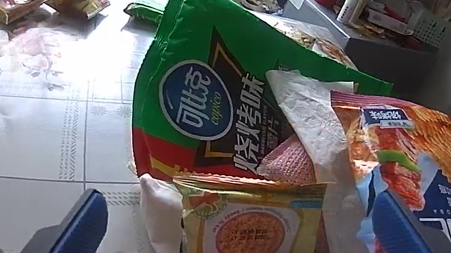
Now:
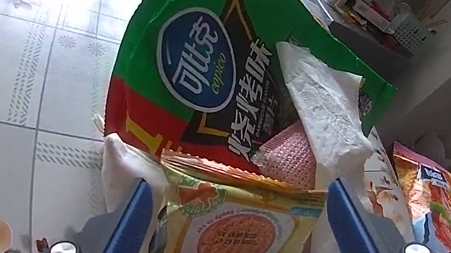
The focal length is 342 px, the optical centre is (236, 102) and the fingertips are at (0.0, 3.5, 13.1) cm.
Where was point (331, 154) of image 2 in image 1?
[327, 153]
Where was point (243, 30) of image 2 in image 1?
[232, 69]
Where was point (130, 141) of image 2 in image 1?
[158, 176]
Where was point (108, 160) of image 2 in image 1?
[144, 195]
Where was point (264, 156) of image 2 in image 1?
[266, 166]
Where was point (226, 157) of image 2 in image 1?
[231, 171]
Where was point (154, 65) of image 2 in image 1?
[160, 112]
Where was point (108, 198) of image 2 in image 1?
[147, 224]
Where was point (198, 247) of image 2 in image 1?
[217, 245]
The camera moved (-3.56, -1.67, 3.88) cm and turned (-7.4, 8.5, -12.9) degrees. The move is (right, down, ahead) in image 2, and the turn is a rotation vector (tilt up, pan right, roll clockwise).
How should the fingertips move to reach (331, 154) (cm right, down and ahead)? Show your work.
Same point in image 1: (327, 153)
Lens distortion: small
With the camera's turn undone = (327, 153) rotated by (7.4, -8.5, 12.9) degrees = (266, 121)
Disparity in x = 266 - 331 = -65 px
Pixels from centre = 266 - 236 = 30 px
Depth = (focal length · move right - pixels from centre · move ahead) / disparity = (342 · (-3.56) - 30 · 3.88) / (-65) = (-1217.52 - 116.4) / (-65) = -1333.92 / (-65) = 20.5 cm
Right of the camera ≈ 6.0 cm
Down from the camera ≈ 3.2 cm
Offset = (right, down, depth) - fingertips = (6.0, 3.2, 20.5) - (0.0, 3.5, 13.1) = (6.0, -0.3, 7.4) cm
If I closed now, would that point be between the fingertips? no
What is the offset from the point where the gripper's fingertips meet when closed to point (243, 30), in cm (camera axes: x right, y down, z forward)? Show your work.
Same point in image 1: (232, 69)
Lens distortion: small
With the camera's turn undone = (232, 69) rotated by (7.4, -8.5, 12.9) degrees = (193, 17)
Disparity in x = 193 - 243 = -50 px
Pixels from centre = 193 - 236 = -43 px
Depth = (focal length · move right - pixels from centre · move ahead) / disparity = (342 · (-3.56) - (-43) · 3.88) / (-50) = (-1217.52 - (-166.84)) / (-50) = -1050.68 / (-50) = 21.0 cm
Right of the camera = (x - centre x) · depth / focal length = (243 - 236) · 21.0 / 342 = 0.4 cm
Down from the camera = (y - centre y) · depth / focal length = (30 - 102) · 21.0 / 342 = -4.4 cm
Offset = (right, down, depth) - fingertips = (0.4, -4.4, 21.0) - (0.0, 3.5, 13.1) = (0.4, -7.9, 7.9) cm
If I closed now, would that point be between the fingertips? no
